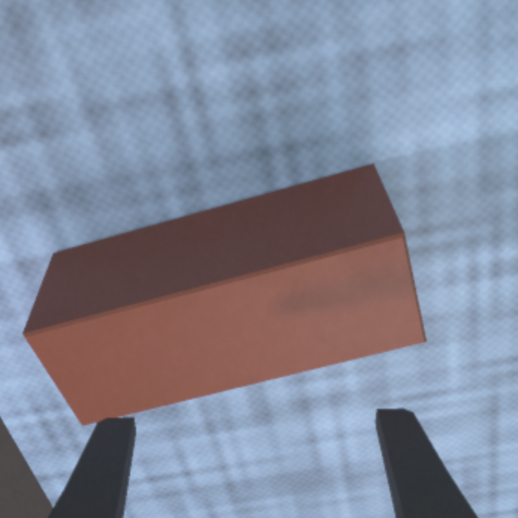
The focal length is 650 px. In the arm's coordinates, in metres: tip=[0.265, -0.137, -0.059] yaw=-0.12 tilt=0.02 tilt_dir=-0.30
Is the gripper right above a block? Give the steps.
Block: at (228, 298)
Where the gripper would land: (250, 332)
Gap right in the image ≈ -0.004 m
Gap up in the image ≈ 0.009 m
Image right, in the arm's axes = (cos(yaw), sin(yaw)) = (cos(-0.12), sin(-0.12)) = (0.993, -0.120)
Image up, in the arm's axes = (-sin(yaw), cos(yaw)) = (0.120, 0.993)
Move = gap right × image right + gap up × image up = -0.004 × (0.993, -0.120) + 0.009 × (0.120, 0.993) = (-0.003, 0.009) m
Goal = tip + move = (0.265, -0.137) + (-0.003, 0.009) = (0.262, -0.128) m
Length of the move = √((-0.003)² + 0.009²) = 0.009 m
Lined up (within 0.02 m)? 0.009 < 0.02, so yes
